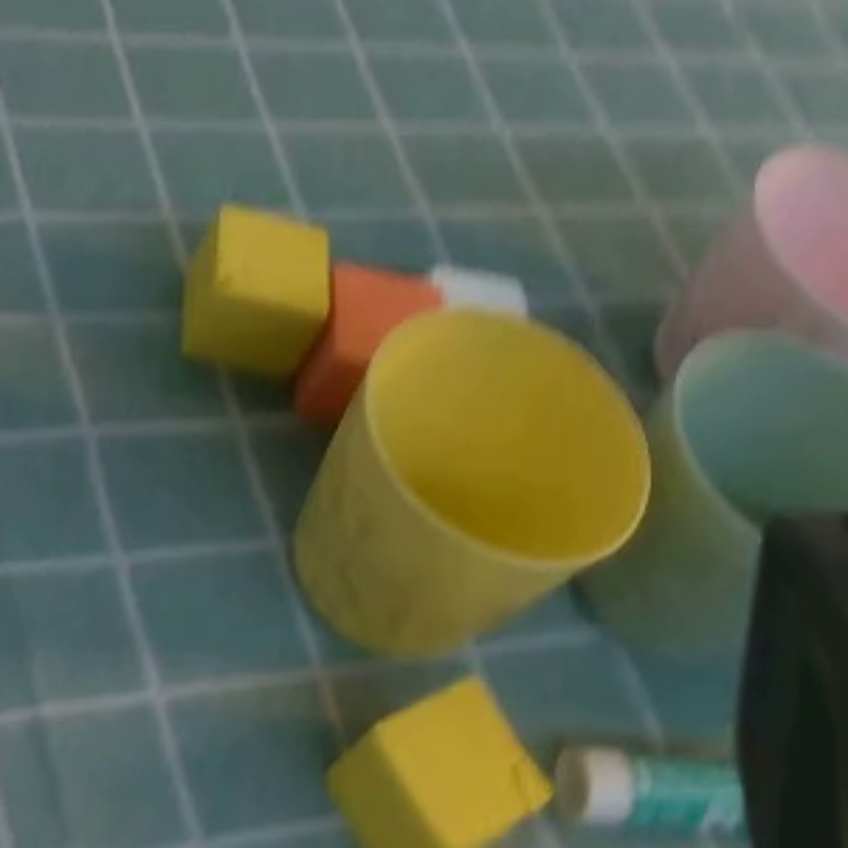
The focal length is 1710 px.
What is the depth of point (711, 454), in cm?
51.1
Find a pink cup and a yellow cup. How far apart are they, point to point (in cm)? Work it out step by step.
Pink cup: at (840, 254), depth ≈ 59.1 cm
Yellow cup: at (485, 471), depth ≈ 47.9 cm
Offset across the image ≈ 14.9 cm
Depth offset = 59.1 - 47.9 = 11.2 cm
Distance = √(offset across the image² + depth offset²) = √(14.9² + 11.2²) = 18.6 cm
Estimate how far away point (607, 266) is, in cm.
60.4
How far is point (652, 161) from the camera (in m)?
0.651
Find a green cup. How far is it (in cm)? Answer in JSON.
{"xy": [767, 429], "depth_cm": 50.2}
